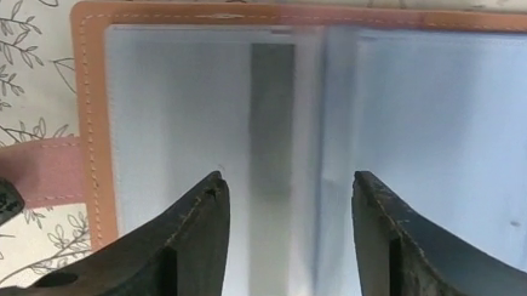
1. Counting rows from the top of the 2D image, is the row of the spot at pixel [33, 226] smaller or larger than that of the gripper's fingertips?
larger
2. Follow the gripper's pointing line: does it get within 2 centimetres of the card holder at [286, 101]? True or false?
true
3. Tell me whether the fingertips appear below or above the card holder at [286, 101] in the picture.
below
